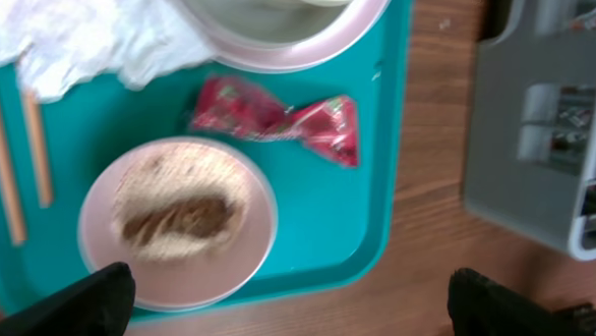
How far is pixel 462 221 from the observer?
0.346 metres

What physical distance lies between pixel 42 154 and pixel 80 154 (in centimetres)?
2.2

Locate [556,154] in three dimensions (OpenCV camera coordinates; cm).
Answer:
(19.2, -1.0, 24.6)

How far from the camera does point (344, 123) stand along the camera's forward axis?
0.253 meters

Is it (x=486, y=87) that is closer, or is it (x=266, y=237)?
(x=266, y=237)

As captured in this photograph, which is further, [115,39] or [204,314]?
[204,314]

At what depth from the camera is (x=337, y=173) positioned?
0.286 meters

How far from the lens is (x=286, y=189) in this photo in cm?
27.6

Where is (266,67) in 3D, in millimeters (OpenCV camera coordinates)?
(-21, -68, 223)

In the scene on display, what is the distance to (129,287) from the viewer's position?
9.3 cm

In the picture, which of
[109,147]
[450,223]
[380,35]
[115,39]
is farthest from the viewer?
[450,223]

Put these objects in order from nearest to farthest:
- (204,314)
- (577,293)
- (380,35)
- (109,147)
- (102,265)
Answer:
(102,265) → (109,147) → (380,35) → (204,314) → (577,293)

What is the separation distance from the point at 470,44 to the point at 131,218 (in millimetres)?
309

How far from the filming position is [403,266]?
0.341m

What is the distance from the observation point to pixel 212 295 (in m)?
0.234

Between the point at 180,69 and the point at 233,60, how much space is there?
0.040m

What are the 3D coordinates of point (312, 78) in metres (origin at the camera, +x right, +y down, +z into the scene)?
(0.011, -0.069, 0.255)

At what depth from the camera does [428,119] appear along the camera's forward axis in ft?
0.982

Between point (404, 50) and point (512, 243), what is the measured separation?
26.8 centimetres

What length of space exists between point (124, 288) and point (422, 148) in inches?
10.84

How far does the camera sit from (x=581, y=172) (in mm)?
232

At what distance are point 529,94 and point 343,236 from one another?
0.190 meters

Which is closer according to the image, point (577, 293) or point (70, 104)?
point (70, 104)
